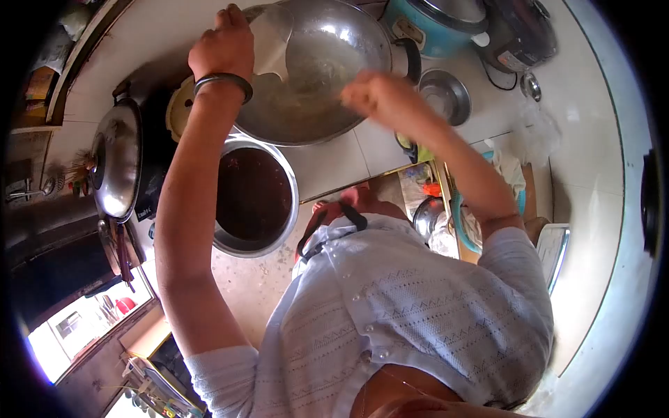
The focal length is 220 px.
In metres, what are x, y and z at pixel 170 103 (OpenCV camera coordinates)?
(-0.473, -0.298, 0.445)

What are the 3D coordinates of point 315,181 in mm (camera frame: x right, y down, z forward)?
(-42, -62, 568)

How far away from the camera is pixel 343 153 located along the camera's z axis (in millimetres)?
547

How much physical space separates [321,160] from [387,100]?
343 millimetres

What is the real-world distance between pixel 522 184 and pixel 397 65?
508mm

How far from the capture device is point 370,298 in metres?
0.207

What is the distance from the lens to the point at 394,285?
205 millimetres

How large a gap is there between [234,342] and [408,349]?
19.3cm

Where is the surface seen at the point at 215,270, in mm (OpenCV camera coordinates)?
(-1042, 594, 1659)

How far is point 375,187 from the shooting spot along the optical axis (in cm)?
144.9

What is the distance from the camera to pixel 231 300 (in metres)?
1.623

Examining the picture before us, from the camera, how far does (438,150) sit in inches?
9.70

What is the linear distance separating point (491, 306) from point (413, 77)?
0.351 m

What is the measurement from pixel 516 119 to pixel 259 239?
973 mm

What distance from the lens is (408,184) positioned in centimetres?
137.0

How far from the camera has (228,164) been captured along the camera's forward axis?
0.521m

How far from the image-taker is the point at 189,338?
6.30 inches
